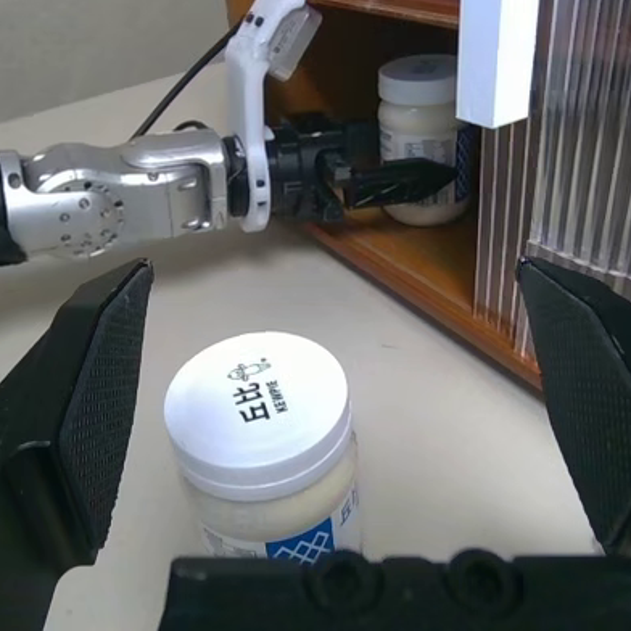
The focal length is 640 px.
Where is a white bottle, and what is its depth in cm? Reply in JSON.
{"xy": [256, 409], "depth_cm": 17.5}
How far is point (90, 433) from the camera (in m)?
0.08
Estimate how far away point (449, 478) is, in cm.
25.3
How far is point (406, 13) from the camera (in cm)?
27.4
